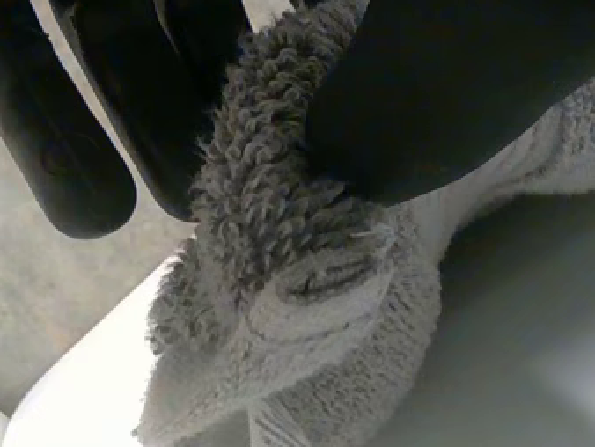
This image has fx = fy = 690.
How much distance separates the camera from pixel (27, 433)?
Approximately 55.8 centimetres.

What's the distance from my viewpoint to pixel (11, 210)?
Depth: 60.9 centimetres.

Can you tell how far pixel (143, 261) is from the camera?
It's roughly 65.0 centimetres from the lens.

